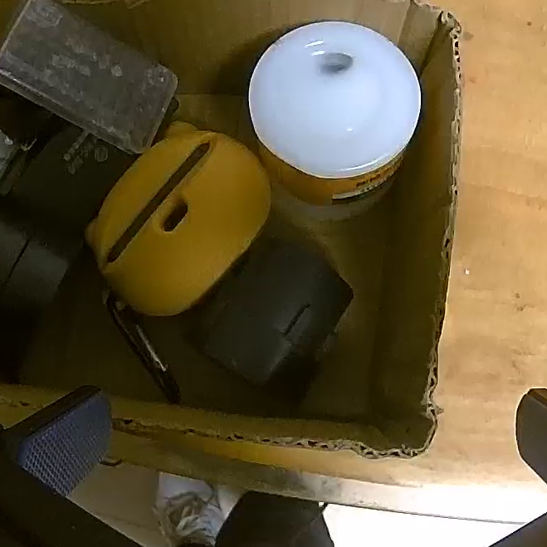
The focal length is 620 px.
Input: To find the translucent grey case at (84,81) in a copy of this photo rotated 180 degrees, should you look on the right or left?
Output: right
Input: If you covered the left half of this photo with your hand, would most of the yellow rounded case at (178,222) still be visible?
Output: no
